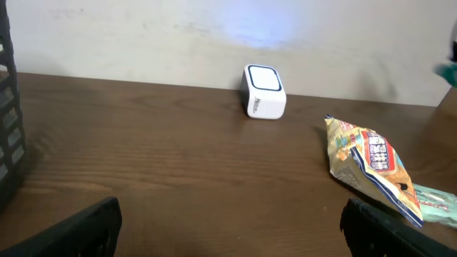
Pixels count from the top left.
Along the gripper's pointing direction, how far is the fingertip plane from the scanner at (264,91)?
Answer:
Looks like 41.8 cm.
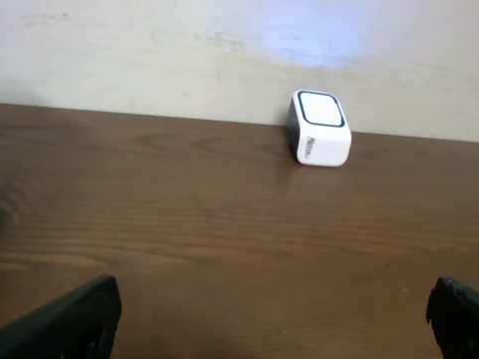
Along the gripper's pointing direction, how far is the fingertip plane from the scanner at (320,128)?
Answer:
Looks like 41.4 cm.
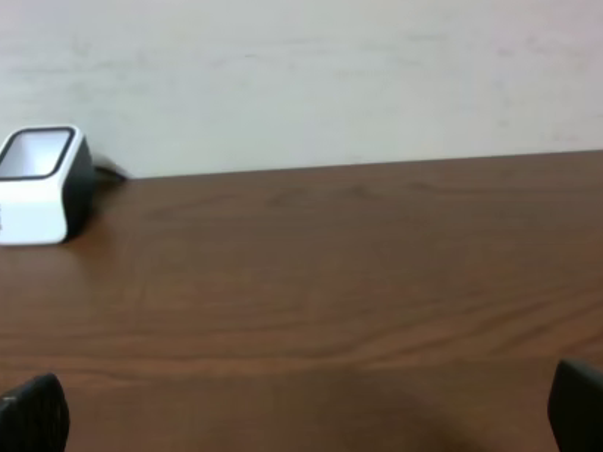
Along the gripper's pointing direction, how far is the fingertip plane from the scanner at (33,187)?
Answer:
Looks like 35.7 cm.
